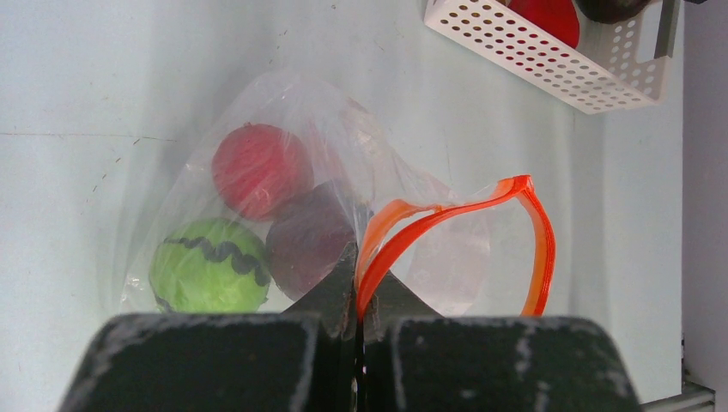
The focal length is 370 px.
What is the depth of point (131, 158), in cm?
28.5
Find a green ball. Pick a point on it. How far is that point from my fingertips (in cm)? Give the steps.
Where the fingertips would meet: pixel (362, 253), depth ≈ 14.9 cm
Green ball: pixel (208, 270), depth ≈ 25.2 cm
Forward = object depth - fingertip depth = 25.2 - 14.9 = 10.3 cm
Right of the fingertips ≈ -10.7 cm
Down from the fingertips ≈ 2.5 cm
Straight-line distance = √(forward² + right² + down²) = √(10.3² + (-10.7)² + 2.5²) = 15.1 cm
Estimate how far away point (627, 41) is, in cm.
46.8
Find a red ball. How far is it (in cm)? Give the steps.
Position in the image: (261, 163)
Edge pixels: (220, 196), (300, 140)
Size in pixels = √((300 - 220)² + (196 - 140)²) = 98 px
Physical size ≈ 8.2 cm
Depth = focal length · physical size / size in pixels = 370 · 8.2 / 98 = 31.0 cm
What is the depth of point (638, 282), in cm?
52.3
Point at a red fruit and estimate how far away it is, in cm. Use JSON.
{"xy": [557, 17], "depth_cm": 38.2}
